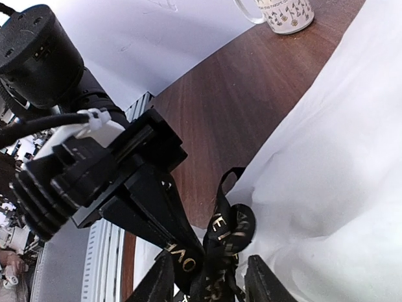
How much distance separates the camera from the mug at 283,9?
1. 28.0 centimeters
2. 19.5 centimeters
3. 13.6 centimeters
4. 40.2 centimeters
1. 28.0 centimeters
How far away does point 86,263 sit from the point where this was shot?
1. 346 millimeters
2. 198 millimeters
1. 346 millimeters
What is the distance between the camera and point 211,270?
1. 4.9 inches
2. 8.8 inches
1. 4.9 inches
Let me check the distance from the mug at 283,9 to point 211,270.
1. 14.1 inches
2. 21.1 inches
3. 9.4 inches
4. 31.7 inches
1. 14.1 inches
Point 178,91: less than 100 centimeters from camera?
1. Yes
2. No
1. Yes
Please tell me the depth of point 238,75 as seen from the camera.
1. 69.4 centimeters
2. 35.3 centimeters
2. 35.3 centimeters
